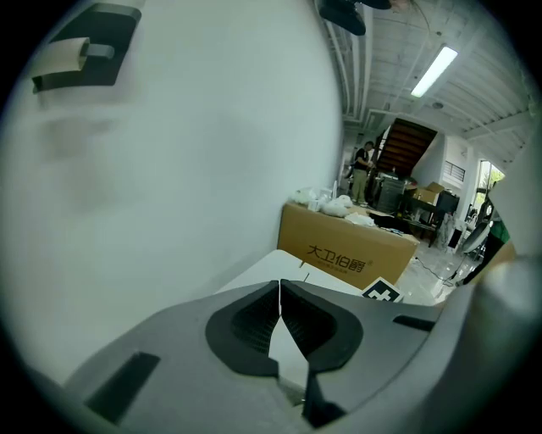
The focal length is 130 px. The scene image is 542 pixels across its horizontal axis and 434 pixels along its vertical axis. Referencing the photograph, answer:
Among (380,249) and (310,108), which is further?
(310,108)

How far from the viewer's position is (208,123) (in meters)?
0.261

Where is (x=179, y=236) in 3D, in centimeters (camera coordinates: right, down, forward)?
(-24.6, 5.1, 28.6)

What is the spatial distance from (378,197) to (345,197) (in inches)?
97.28

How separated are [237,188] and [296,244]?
1.699 ft

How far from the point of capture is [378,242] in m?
0.533

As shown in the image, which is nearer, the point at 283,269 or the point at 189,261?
the point at 189,261

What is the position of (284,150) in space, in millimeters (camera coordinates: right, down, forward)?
(57, -349, 633)

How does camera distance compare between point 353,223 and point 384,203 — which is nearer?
point 353,223

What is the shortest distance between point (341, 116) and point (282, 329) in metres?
3.661

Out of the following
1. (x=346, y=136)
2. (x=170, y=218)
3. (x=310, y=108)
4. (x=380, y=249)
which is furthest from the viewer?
(x=346, y=136)

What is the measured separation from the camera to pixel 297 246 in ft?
2.557

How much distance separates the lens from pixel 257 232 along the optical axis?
0.615 meters

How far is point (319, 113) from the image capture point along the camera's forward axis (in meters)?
0.961

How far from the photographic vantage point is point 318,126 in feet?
3.394

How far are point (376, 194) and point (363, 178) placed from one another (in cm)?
53.2

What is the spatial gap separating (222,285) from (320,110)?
1.532m

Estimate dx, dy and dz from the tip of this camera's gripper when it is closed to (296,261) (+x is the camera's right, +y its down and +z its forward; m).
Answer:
(0.088, 0.138, 0.413)

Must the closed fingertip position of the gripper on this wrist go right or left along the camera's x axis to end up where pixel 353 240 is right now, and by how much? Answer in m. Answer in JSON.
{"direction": "right", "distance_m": 0.404}

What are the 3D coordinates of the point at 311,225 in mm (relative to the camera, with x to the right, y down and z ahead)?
(208, 49, 702)

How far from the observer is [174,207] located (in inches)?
10.30

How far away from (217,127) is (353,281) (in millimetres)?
959

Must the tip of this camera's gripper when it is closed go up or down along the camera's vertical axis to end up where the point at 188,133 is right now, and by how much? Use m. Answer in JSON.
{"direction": "up", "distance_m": 0.243}

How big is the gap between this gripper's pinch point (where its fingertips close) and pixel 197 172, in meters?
0.317

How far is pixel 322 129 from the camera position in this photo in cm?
115.2

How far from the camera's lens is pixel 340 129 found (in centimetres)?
234.3

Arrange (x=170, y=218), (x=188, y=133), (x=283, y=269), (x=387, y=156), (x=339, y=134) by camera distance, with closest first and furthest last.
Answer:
(x=188, y=133)
(x=170, y=218)
(x=283, y=269)
(x=339, y=134)
(x=387, y=156)
